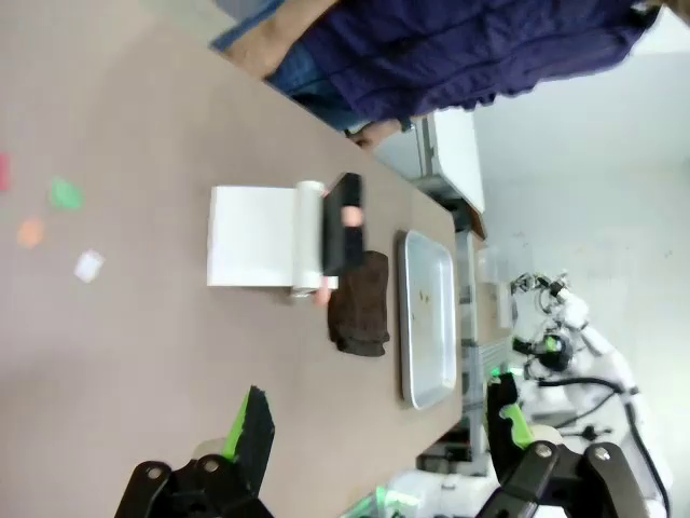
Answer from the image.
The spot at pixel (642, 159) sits 2726 millimeters from the camera.
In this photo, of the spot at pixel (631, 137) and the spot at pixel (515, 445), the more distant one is the spot at pixel (631, 137).
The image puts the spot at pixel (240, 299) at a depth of 407 millimeters.
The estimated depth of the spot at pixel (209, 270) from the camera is 373 millimeters.
